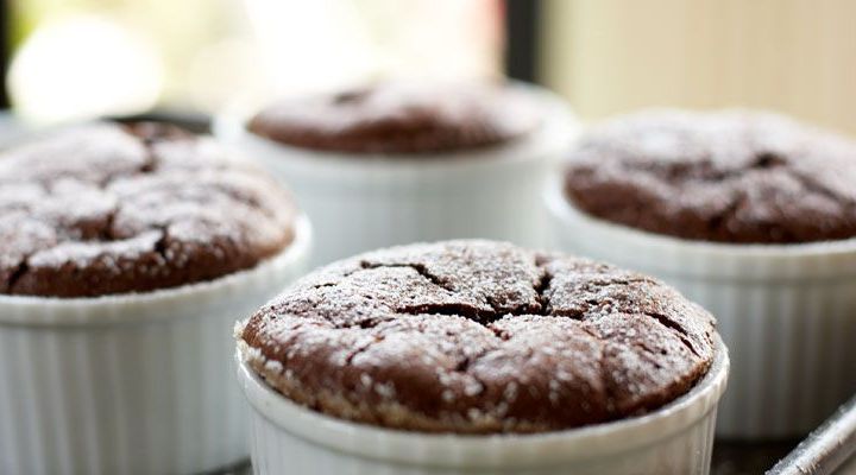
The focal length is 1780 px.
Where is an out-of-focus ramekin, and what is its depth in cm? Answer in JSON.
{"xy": [417, 187], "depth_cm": 45.9}
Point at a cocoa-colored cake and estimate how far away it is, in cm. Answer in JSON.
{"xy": [477, 341], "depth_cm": 31.7}
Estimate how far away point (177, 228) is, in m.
0.373
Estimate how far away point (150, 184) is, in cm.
39.7
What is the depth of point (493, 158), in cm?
46.4
